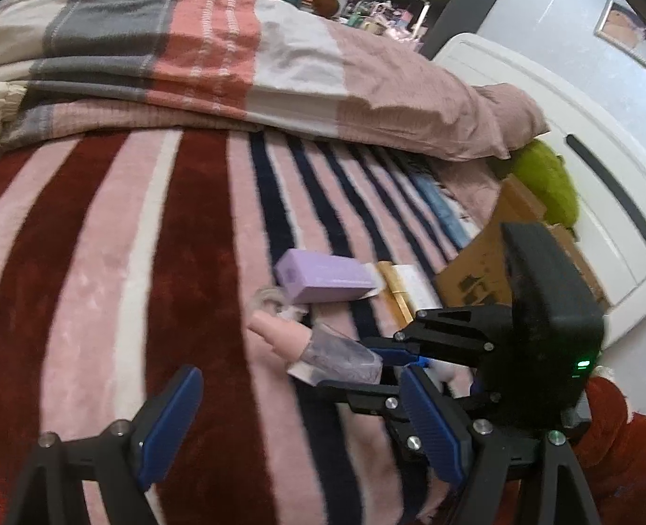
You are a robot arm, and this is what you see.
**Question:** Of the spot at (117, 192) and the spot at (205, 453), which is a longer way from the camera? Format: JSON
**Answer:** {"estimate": "spot at (117, 192)"}

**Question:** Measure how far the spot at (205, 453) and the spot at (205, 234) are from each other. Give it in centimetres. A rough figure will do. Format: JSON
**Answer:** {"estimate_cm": 19}

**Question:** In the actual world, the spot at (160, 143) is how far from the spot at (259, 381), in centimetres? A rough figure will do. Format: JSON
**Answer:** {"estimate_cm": 33}

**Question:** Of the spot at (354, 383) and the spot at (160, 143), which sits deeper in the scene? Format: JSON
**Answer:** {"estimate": "spot at (160, 143)"}

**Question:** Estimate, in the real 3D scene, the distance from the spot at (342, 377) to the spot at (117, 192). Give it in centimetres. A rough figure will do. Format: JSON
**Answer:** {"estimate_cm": 28}

